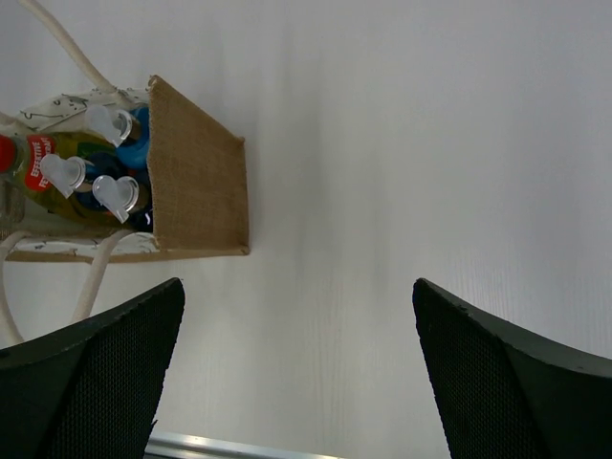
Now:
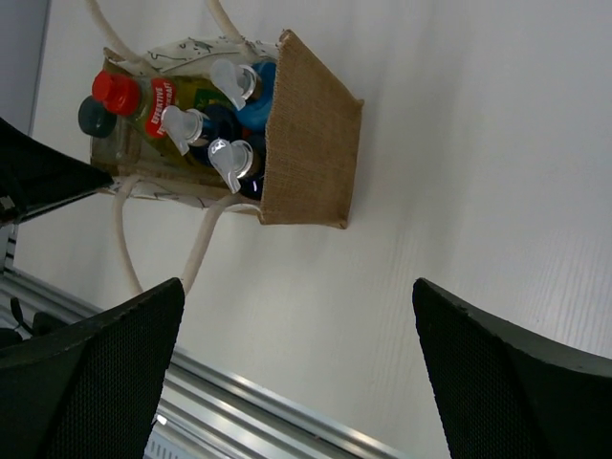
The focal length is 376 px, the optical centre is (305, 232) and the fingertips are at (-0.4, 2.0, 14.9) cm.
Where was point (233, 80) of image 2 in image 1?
[108, 122]
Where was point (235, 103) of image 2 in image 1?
[115, 143]
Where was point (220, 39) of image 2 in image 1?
[93, 92]
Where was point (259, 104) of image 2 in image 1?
[140, 144]
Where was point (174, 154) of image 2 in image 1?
[61, 205]
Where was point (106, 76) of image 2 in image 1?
out of view
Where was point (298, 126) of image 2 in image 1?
[181, 160]
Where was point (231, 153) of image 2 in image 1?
[116, 188]
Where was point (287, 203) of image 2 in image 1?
[181, 230]
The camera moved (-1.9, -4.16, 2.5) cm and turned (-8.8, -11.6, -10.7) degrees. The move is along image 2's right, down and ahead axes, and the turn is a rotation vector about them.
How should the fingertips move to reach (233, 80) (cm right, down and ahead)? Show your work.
Match in image 1: (108, 122)
Lens distortion: small
Without the rotation = (108, 122) rotated by (8.8, 11.6, 10.7) degrees = (215, 39)
Parallax in y = 39 − 80 = -41 px
Pixels from centre = 39 − 232 = -193 px
Depth = (focal length × move down − pixels from centre × move ahead) / parallax = (376 × (-4.16) − (-193) × 2.5) / (-41) = (-1564.16 − (-482.5)) / (-41) = -1081.66 / (-41) = 26.4 cm
Right of the camera ≈ -5.1 cm
Down from the camera ≈ -10.8 cm
Offset = (right, down, depth) − fingertips = (-5.1, -10.8, 26.4) − (-0.4, 2.0, 14.9) = (-4.7, -12.8, 11.5) cm
Between the fingers? no
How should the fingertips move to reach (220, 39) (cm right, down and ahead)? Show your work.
Match in image 1: (93, 92)
Lens distortion: small
Without the rotation = (93, 92) rotated by (8.8, 11.6, 10.7) degrees = (206, 6)
Parallax in y = 6 − 39 = -33 px
Pixels from centre = 6 − 232 = -226 px
Depth = (focal length × move down − pixels from centre × move ahead) / parallax = (376 × (-4.16) − (-226) × 2.5) / (-33) = (-1564.16 − (-565)) / (-33) = -999.16 / (-33) = 30.3 cm
Right of the camera ≈ -6.9 cm
Down from the camera ≈ -15.8 cm
Offset = (right, down, depth) − fingertips = (-6.9, -15.8, 30.3) − (-0.4, 2.0, 14.9) = (-6.5, -17.8, 15.4) cm
Between the fingers? no
